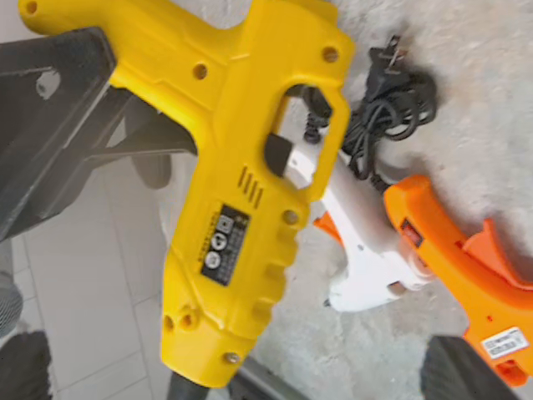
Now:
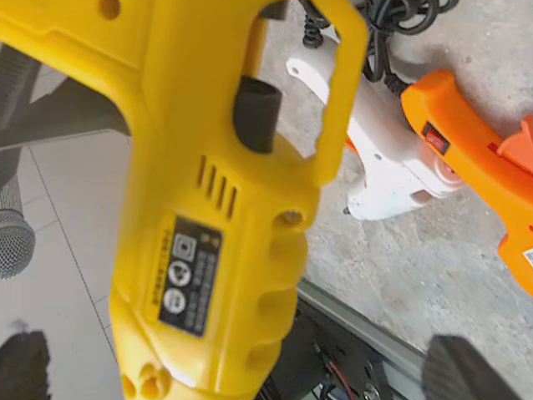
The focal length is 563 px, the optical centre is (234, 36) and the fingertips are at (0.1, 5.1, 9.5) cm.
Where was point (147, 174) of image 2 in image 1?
[207, 175]
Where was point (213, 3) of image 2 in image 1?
[262, 79]
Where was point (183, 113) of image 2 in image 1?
[235, 140]
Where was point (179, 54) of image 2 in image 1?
[238, 105]
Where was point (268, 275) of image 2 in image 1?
[273, 252]
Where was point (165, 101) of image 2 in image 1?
[226, 131]
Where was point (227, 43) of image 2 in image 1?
[267, 103]
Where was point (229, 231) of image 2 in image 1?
[254, 216]
